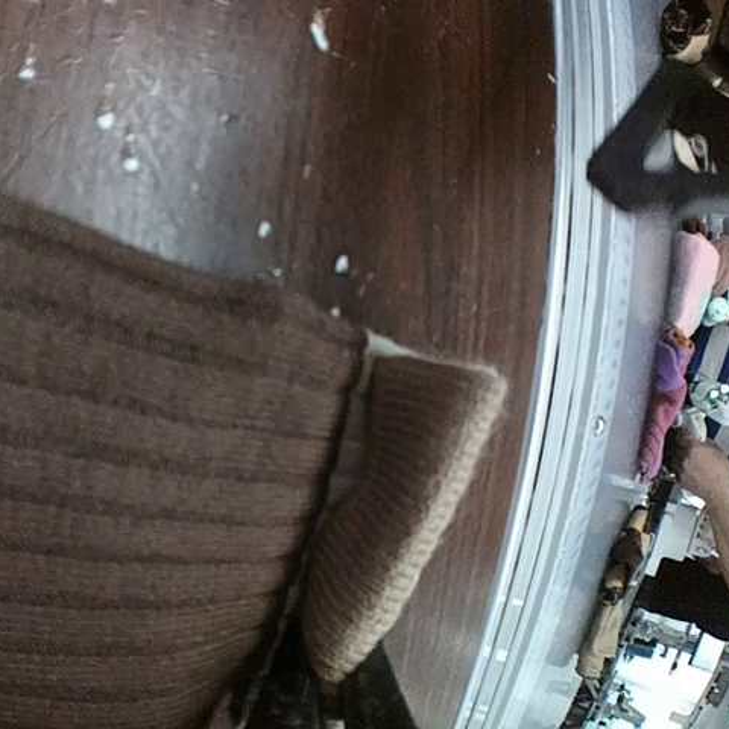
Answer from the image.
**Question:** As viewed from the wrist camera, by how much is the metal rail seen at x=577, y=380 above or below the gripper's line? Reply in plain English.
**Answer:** The metal rail seen at x=577, y=380 is 0.004 m up.

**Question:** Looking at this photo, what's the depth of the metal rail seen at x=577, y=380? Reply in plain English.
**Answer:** The camera is 0.199 m from the metal rail seen at x=577, y=380.

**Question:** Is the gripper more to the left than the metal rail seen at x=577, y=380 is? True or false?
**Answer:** true

